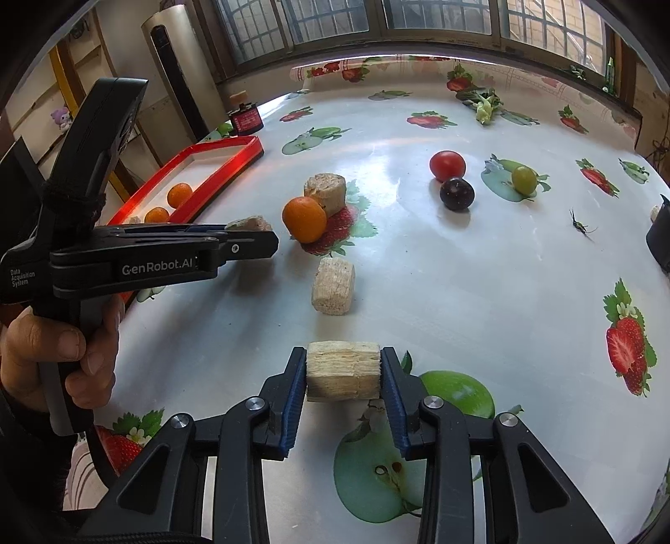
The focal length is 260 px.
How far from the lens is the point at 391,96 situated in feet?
1.353

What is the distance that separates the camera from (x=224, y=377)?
143mm

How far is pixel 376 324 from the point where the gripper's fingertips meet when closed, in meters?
0.030

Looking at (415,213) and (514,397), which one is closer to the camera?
(514,397)

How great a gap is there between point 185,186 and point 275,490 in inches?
13.03

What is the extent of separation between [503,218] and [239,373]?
0.225 m

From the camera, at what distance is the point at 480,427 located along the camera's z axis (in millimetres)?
67

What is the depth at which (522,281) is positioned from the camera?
14.1cm

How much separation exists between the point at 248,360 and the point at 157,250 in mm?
89

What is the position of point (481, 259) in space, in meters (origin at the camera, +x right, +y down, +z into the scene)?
(0.096, -0.020, 0.158)

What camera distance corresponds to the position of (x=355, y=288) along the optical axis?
16.3 cm

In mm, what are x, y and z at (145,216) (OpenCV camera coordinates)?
(-245, -89, 245)

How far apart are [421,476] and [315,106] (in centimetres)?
59.2

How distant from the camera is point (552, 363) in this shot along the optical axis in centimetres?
10.8

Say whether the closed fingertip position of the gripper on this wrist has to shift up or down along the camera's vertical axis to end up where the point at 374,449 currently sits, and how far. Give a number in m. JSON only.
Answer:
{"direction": "down", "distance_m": 0.042}

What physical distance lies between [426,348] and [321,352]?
0.058 metres

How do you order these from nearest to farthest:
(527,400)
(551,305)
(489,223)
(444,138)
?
(527,400) → (551,305) → (489,223) → (444,138)

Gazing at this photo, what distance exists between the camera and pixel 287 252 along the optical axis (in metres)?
0.193

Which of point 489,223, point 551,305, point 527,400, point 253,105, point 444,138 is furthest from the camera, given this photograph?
point 253,105

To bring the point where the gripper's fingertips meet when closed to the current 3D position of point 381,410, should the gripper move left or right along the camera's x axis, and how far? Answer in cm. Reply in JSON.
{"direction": "right", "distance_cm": 1.9}

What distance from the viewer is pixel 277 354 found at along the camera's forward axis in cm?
14.7

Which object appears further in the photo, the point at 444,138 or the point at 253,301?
the point at 444,138

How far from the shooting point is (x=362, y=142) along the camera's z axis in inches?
11.12

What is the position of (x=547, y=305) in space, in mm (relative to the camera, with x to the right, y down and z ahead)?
(133, 11, 128)

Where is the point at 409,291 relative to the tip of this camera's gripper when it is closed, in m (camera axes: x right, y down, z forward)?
(0.041, -0.035, 0.026)

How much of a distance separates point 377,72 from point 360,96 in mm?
120

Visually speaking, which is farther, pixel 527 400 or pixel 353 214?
pixel 353 214
